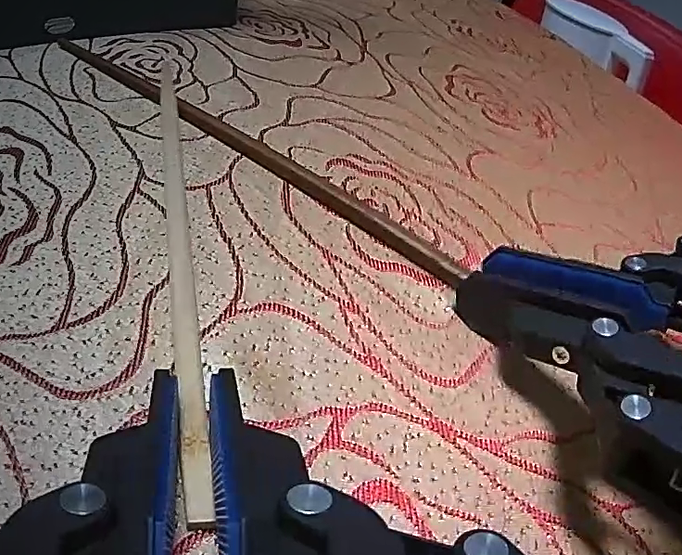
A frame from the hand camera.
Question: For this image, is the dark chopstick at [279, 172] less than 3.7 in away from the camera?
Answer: Nope.

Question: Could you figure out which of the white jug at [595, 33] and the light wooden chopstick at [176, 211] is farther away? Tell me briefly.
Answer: the white jug

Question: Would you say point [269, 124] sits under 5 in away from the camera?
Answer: Nope.

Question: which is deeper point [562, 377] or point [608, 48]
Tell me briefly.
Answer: Point [608, 48], by depth.

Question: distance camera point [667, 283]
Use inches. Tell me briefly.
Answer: 5.9 in or so.

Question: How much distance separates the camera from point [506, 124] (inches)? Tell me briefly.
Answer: 11.1 in, roughly.

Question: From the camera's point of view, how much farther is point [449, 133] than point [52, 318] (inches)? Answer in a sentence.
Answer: I'd say 4.8 in.

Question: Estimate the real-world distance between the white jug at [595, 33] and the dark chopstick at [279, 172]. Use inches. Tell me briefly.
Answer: Around 26.5 in.

